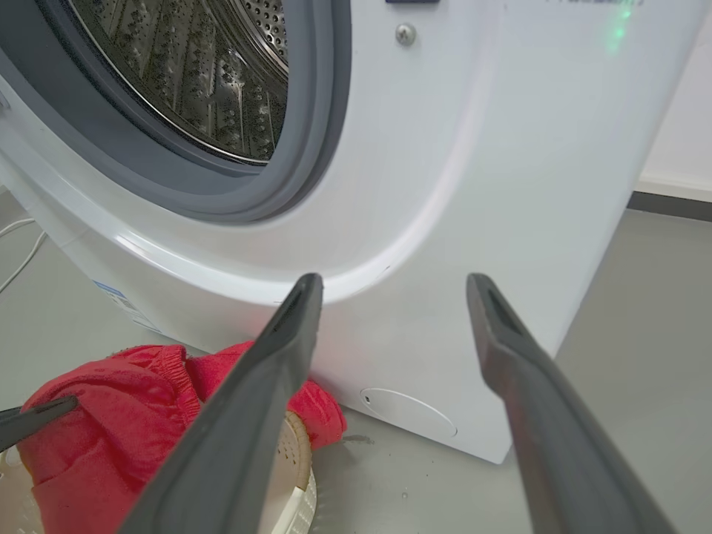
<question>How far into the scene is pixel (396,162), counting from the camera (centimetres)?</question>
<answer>I'd estimate 20.2 centimetres.</answer>
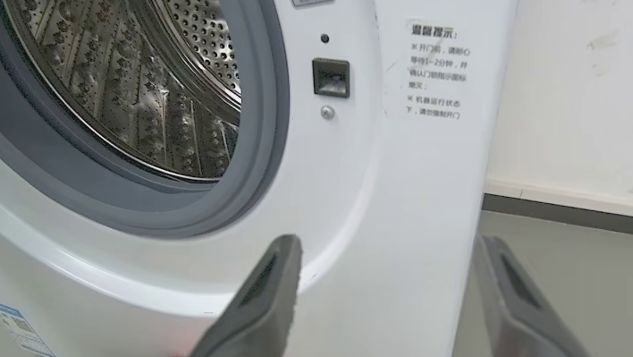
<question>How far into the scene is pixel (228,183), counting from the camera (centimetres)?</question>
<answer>I'd estimate 35.0 centimetres.</answer>
